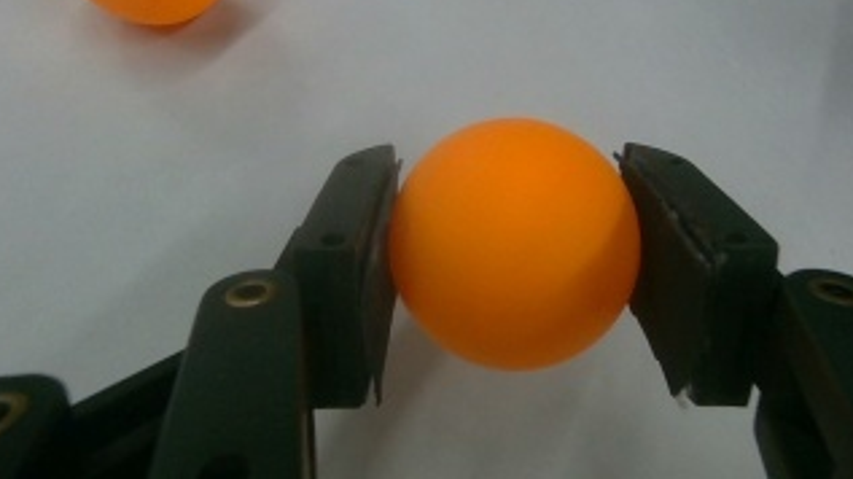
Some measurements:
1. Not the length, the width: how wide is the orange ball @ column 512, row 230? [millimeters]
33 mm
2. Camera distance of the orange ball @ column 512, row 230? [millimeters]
70 mm
